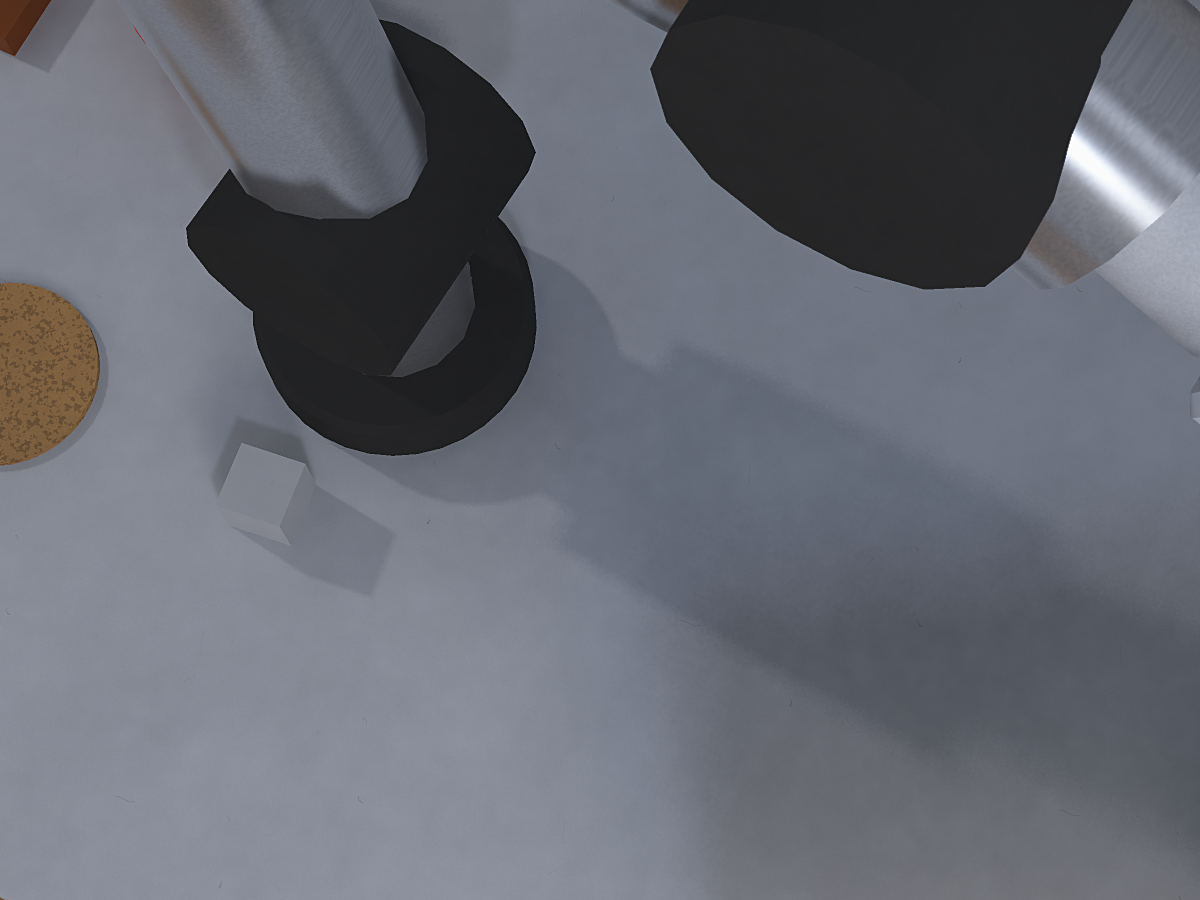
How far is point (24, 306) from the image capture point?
0.917 meters

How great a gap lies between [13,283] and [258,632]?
0.711ft

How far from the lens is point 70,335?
912 mm

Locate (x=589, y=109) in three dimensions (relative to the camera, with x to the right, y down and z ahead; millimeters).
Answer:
(-5, -172, 953)

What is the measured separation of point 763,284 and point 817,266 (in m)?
0.028

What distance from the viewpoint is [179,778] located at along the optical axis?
84.5cm

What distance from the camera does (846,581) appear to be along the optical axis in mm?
872

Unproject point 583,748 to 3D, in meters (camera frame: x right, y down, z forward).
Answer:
(-0.007, 0.134, 0.848)

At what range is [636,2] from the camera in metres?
0.468

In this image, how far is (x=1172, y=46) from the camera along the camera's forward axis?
17.43 inches

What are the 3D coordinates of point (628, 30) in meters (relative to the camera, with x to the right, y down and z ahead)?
(0.015, -0.215, 0.968)

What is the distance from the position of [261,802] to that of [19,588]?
154 mm

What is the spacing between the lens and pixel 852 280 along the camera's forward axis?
3.022 ft

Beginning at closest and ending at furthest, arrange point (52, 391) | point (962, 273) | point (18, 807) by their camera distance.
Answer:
point (962, 273)
point (18, 807)
point (52, 391)

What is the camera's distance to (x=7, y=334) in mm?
912

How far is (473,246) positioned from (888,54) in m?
0.389

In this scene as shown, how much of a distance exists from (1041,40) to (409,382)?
1.604 ft

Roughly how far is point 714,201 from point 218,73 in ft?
1.138

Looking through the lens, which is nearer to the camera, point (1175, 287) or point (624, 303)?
point (1175, 287)

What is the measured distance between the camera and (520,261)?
0.889 metres

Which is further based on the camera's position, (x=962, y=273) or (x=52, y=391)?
(x=52, y=391)

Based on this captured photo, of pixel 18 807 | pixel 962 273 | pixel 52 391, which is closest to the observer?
pixel 962 273
